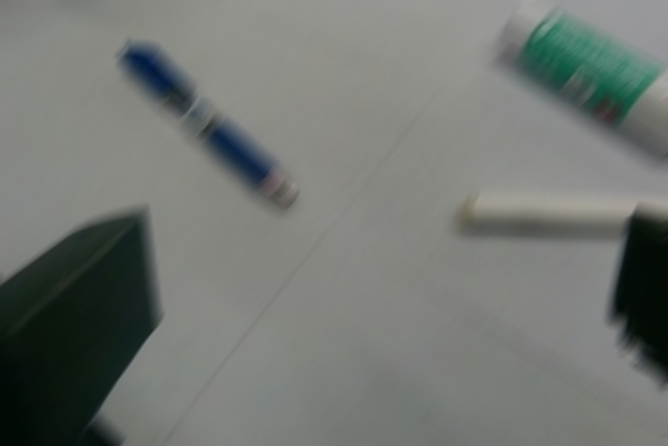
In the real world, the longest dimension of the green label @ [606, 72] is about 5.5 centimetres.
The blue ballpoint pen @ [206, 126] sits 22.7 centimetres from the camera.
